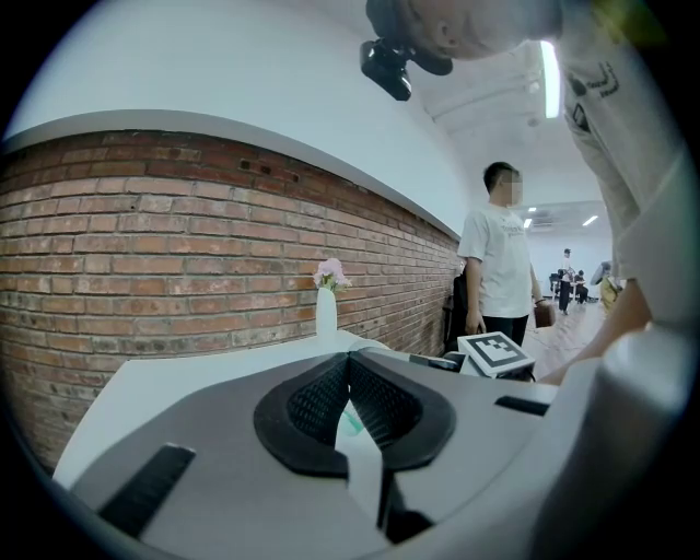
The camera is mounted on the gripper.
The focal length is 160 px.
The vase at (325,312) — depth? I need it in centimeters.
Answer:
~54.4 centimeters.
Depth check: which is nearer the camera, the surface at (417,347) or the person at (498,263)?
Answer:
The person at (498,263).
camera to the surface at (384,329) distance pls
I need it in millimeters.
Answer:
~918 millimeters.
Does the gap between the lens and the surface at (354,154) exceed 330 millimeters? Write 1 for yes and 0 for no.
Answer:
1
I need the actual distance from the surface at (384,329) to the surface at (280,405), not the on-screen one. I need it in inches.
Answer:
~36.8 inches.
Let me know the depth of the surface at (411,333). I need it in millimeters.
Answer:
~1138 millimeters.
